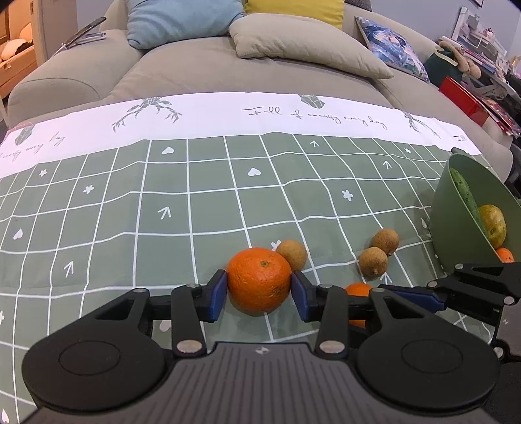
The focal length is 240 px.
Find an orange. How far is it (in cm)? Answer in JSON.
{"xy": [259, 274], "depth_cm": 14.1}
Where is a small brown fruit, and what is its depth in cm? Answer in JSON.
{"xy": [373, 262], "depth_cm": 18.6}
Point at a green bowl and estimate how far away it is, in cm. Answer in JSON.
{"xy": [458, 240], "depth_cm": 17.1}
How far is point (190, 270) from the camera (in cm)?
17.9
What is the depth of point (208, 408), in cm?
3.9
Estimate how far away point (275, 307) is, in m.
0.144
